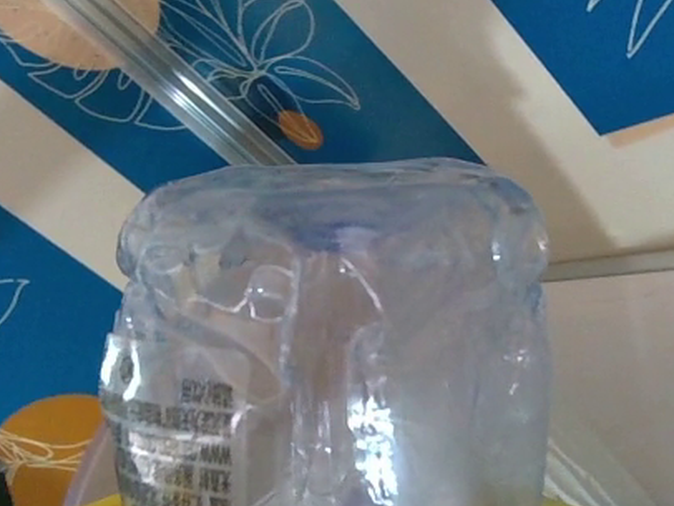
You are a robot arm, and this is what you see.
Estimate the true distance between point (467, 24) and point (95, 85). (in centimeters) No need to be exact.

43 centimeters.

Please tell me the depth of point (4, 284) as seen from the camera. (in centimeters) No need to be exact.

66 centimeters.

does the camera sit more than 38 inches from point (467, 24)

No.

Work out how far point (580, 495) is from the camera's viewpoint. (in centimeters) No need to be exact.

33 centimeters.

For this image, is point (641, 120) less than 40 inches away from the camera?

Yes.

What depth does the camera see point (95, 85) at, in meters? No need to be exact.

0.74 meters.

